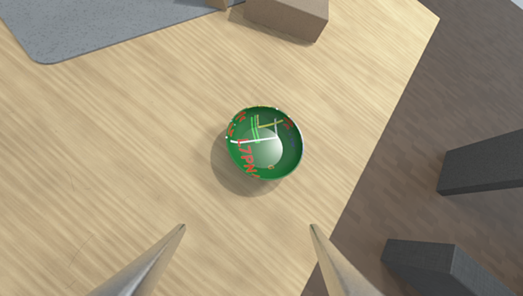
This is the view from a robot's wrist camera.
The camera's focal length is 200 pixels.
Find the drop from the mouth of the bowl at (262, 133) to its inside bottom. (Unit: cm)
2 centimetres.
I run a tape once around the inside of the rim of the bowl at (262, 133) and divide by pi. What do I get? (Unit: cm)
8 centimetres.
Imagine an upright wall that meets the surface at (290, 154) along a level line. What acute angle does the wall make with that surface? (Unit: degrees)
49°.
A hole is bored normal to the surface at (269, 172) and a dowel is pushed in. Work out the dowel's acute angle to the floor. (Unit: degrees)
53°.
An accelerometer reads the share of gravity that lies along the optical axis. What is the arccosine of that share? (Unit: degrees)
26°.
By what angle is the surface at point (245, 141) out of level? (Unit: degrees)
0°.
